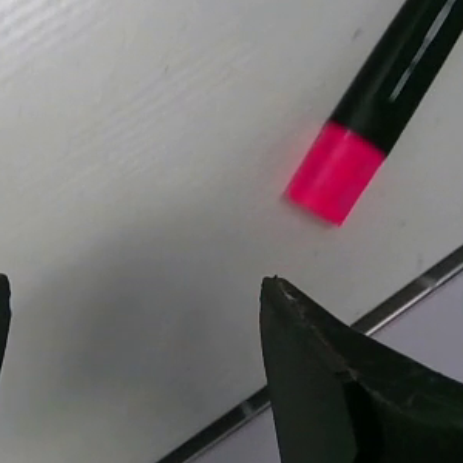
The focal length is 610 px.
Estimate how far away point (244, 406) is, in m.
0.26
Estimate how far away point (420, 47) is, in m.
0.22
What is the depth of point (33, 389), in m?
0.25
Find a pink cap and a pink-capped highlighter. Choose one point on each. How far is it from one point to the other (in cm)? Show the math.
Pink cap: pixel (341, 162), depth ≈ 22.8 cm
Pink-capped highlighter: pixel (375, 108), depth ≈ 22.6 cm
Gap across the image ≈ 2.3 cm
Depth gap = 22.8 − 22.6 = 0.2 cm
Straight-line distance = √(gap across the image² + depth gap²) = √(2.3² + 0.2²) = 2.3 cm
